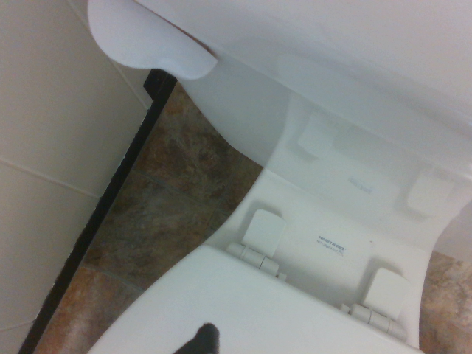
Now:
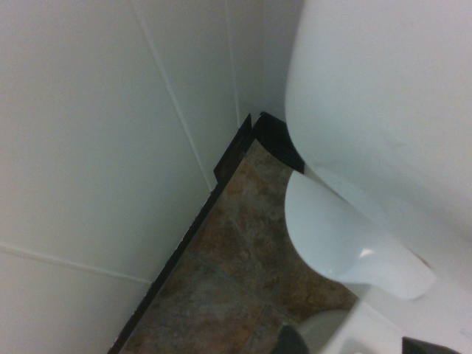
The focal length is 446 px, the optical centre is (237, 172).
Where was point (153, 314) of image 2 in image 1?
[110, 230]
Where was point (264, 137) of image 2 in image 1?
hidden
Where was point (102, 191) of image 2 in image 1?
[9, 85]
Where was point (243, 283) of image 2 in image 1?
[191, 195]
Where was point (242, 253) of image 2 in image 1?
[188, 168]
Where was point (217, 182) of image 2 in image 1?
[152, 100]
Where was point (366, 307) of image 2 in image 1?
[268, 174]
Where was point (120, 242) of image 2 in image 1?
[47, 145]
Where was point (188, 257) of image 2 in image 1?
[137, 177]
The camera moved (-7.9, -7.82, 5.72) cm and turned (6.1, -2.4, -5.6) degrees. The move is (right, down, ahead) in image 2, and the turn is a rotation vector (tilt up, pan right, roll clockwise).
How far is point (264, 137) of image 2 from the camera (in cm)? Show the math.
In image 1: hidden, so can't triangulate
Depth: about 93.9 cm
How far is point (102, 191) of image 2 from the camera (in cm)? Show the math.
In image 1: (9, 85)
Lens distortion: small
Without the rotation = (9, 85) rotated by (-6.1, 2.4, 5.6) degrees = (43, 115)
Shift in y = 115 - 191 = -76 px
Pixels from centre = 115 - 172 = -57 px
Depth = (focal length * move down - pixels from centre * move ahead) / shift = (446 * (-7.82) - (-57) * 5.72) / (-76) = (-3487.72 - (-326.04)) / (-76) = -3161.68 / (-76) = 41.6 cm
